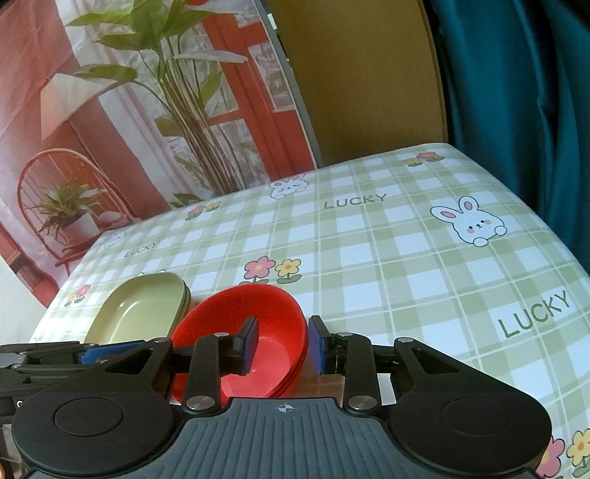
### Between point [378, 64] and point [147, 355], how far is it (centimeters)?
About 59.0 cm, straight-line.

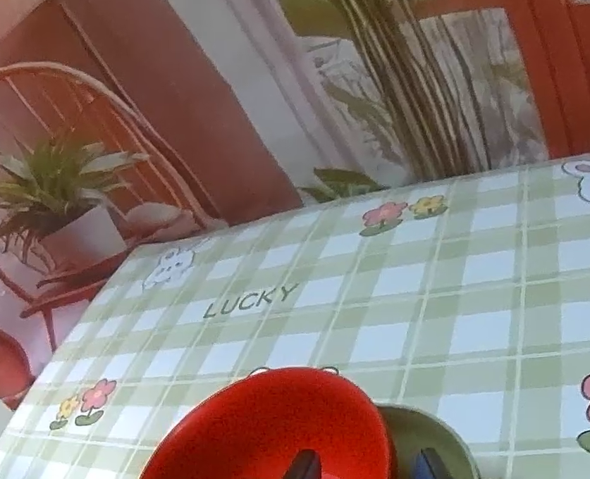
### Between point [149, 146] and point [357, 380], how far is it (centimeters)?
About 42.3 cm, straight-line.

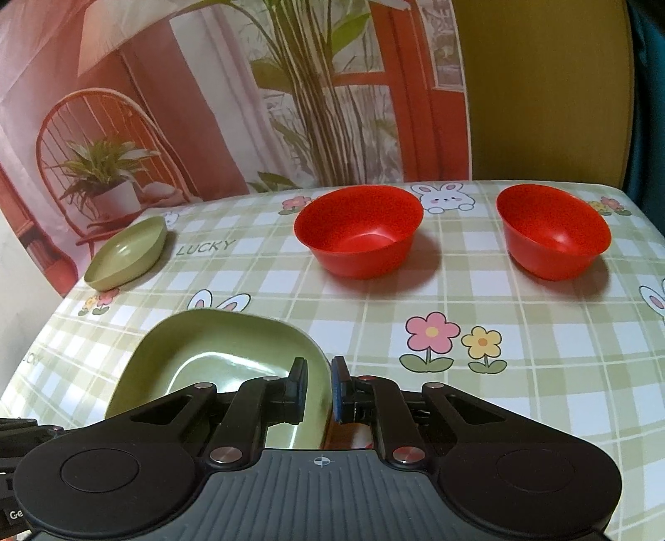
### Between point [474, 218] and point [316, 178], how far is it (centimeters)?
About 28.8 cm, straight-line.

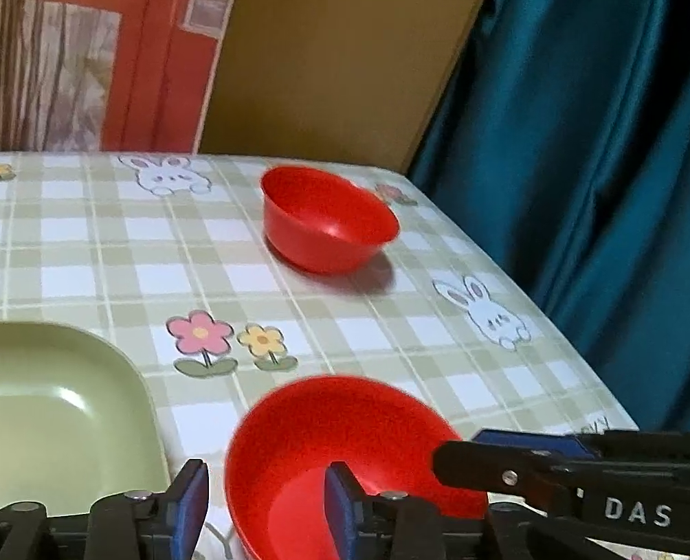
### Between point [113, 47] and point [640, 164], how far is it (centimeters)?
About 55.1 cm, straight-line.

